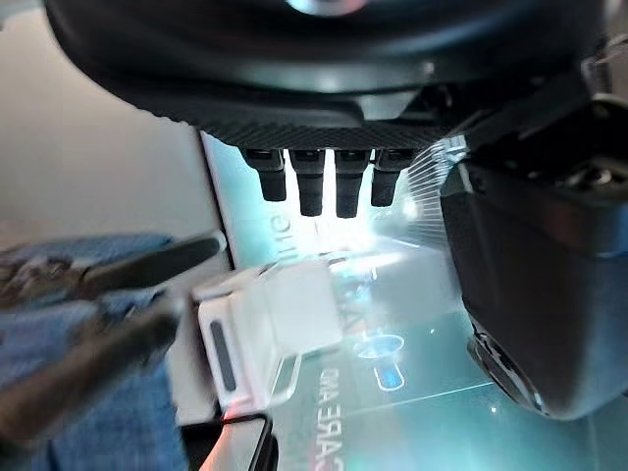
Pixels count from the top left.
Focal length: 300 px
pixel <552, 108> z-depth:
2.0 in.
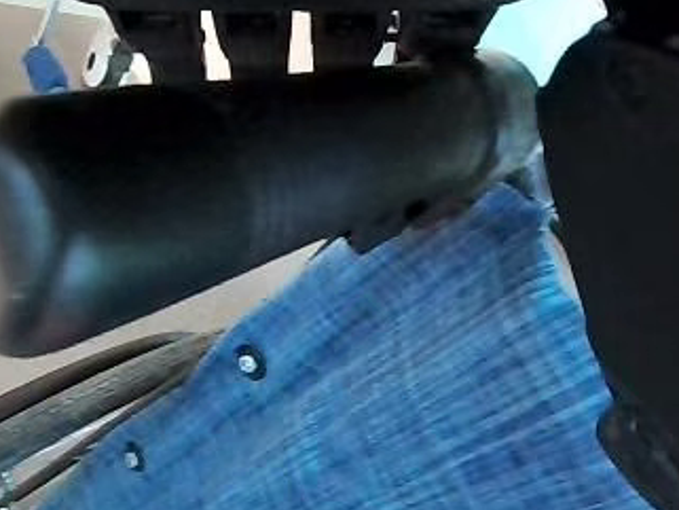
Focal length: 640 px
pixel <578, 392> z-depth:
6.8 in.
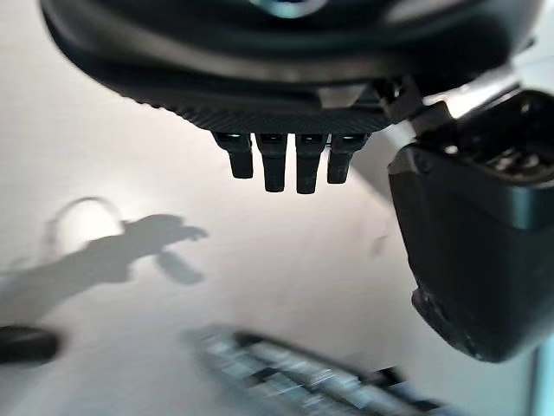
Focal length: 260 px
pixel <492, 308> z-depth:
2.7 in.
